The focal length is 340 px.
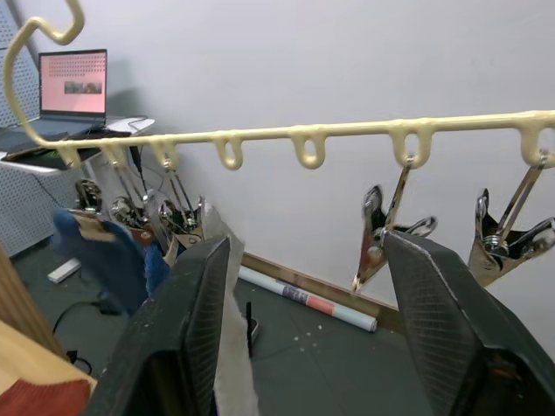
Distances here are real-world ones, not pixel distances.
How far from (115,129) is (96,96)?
17.2 centimetres

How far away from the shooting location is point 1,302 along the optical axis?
0.427 metres

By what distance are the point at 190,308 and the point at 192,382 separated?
1.3cm

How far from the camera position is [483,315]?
0.062 metres

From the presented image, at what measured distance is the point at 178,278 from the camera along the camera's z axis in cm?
7.3

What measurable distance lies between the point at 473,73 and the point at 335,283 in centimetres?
73.1

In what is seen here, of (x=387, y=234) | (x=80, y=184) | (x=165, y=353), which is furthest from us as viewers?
(x=80, y=184)

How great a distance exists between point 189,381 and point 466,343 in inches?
1.99

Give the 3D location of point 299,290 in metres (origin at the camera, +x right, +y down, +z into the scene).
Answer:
(0.077, 0.289, 1.200)

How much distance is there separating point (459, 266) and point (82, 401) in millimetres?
355

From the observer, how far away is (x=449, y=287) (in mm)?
68

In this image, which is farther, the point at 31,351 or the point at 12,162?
the point at 12,162

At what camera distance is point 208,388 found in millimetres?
71

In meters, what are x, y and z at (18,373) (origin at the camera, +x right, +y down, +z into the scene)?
(-0.261, 0.167, 0.341)

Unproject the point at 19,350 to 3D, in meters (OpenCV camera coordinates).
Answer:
(-0.279, 0.153, 0.365)

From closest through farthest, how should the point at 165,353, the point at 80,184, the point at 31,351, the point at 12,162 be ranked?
the point at 165,353, the point at 80,184, the point at 31,351, the point at 12,162

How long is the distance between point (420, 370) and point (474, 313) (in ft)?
0.071

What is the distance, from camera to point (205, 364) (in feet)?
0.228

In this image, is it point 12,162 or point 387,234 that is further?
point 12,162

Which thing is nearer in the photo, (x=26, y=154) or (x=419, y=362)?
(x=419, y=362)

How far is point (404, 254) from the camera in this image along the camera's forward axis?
3.58 inches

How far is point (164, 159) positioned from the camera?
169 millimetres

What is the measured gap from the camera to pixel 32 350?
363 mm
